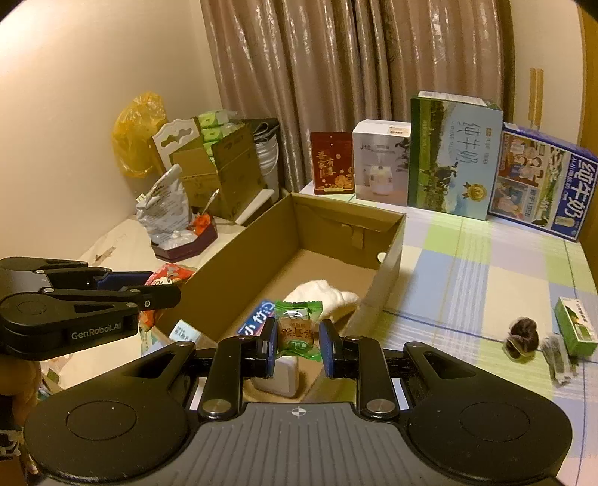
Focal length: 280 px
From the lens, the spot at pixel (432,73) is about 105.1 cm away.
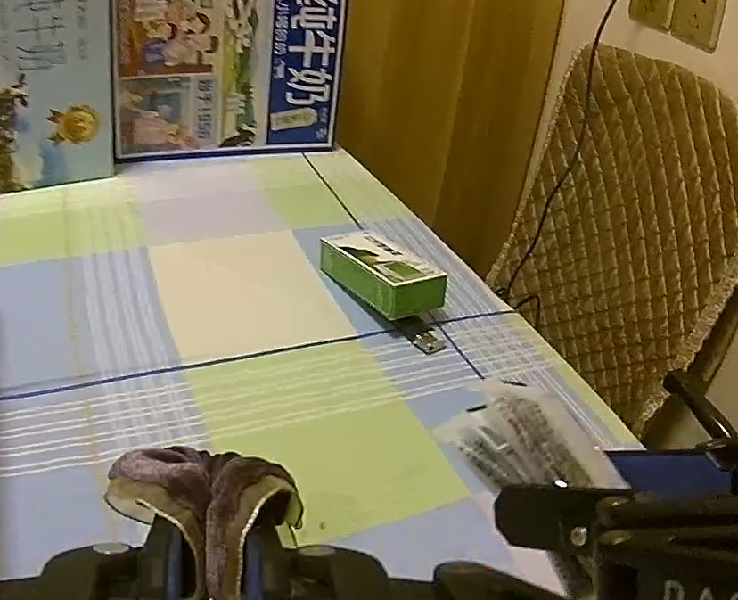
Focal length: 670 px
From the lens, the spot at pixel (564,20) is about 106.2 cm away.
